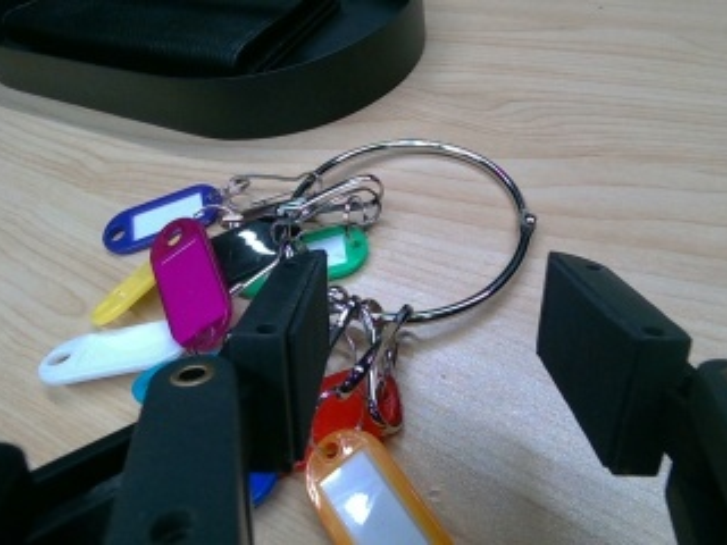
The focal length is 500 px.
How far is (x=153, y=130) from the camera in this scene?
0.242 metres

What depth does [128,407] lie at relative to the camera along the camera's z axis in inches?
5.93

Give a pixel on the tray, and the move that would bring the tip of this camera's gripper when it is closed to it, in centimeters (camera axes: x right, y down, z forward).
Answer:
(257,107), offset (-6.0, -7.6, 9.9)

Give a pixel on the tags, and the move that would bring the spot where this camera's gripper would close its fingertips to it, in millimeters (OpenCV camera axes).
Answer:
(187,282), offset (-70, -3, 44)

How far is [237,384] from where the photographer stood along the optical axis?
69mm

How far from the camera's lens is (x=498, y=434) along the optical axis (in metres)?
0.126

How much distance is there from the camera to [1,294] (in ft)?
0.624

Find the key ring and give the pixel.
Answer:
(430, 146)

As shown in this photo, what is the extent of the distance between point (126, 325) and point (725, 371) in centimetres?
16.6

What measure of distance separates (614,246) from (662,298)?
23mm

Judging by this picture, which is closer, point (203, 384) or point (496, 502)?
point (203, 384)

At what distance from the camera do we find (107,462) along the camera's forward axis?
68mm

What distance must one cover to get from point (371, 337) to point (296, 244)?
4.6 centimetres

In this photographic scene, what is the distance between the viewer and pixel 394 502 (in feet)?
0.372

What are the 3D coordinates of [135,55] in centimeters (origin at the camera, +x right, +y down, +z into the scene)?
(-11.9, -11.3, 26.4)

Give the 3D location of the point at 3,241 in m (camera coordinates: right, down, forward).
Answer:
(-0.146, -0.013, 0.209)

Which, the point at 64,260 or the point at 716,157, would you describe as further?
the point at 64,260

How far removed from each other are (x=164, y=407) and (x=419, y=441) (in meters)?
0.082

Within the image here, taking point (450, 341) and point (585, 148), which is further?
point (585, 148)

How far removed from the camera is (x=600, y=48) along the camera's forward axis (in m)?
0.227
